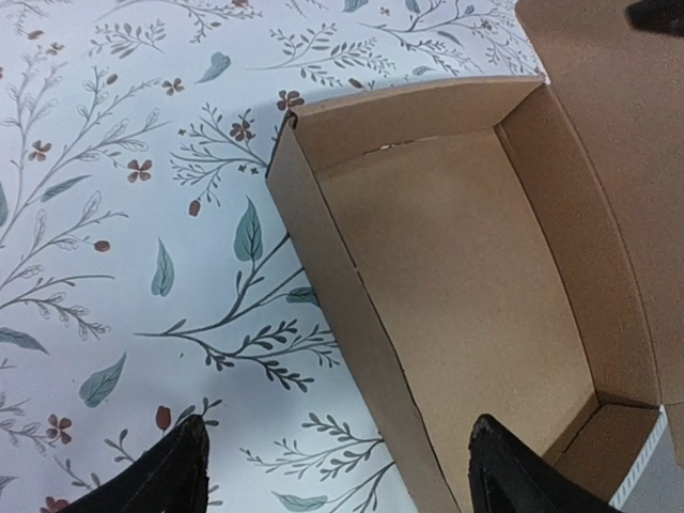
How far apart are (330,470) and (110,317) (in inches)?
5.06

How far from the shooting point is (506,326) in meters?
0.212

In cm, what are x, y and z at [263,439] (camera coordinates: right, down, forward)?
(-3.5, 8.8, 15.3)

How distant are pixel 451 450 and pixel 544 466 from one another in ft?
0.454

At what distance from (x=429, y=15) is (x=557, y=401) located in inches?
12.90

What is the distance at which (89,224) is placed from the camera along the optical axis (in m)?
0.147

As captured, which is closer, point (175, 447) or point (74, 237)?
point (175, 447)

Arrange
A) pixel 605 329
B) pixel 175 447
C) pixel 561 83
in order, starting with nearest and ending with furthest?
pixel 175 447 < pixel 561 83 < pixel 605 329

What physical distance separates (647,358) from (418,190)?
206 millimetres

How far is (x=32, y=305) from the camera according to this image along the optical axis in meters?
0.129

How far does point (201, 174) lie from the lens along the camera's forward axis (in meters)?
0.172

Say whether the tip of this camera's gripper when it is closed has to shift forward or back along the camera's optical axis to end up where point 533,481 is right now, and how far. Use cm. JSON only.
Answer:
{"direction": "back", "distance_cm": 3.5}

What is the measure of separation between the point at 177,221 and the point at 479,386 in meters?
0.190

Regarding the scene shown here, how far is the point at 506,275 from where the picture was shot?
22.1 centimetres

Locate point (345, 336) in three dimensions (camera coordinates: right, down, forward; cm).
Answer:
(0.3, 3.8, 16.1)

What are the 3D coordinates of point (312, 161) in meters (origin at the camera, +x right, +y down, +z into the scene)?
(-0.013, -0.044, 0.175)

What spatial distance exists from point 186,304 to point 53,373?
0.248 ft

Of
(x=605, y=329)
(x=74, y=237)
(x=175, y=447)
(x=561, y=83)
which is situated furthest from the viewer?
(x=605, y=329)

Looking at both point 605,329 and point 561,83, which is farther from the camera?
point 605,329

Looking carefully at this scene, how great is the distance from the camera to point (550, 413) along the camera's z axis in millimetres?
212

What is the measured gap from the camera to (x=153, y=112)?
0.170 m

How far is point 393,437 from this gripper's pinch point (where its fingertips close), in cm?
7.7

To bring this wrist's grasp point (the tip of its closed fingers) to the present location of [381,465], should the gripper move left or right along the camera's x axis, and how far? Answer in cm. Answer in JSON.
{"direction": "right", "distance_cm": 2.2}

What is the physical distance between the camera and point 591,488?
158mm

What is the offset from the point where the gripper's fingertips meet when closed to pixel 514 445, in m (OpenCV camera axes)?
(0.042, -0.006, -0.020)

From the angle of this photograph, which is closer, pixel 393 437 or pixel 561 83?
pixel 393 437

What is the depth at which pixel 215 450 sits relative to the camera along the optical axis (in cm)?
14.4
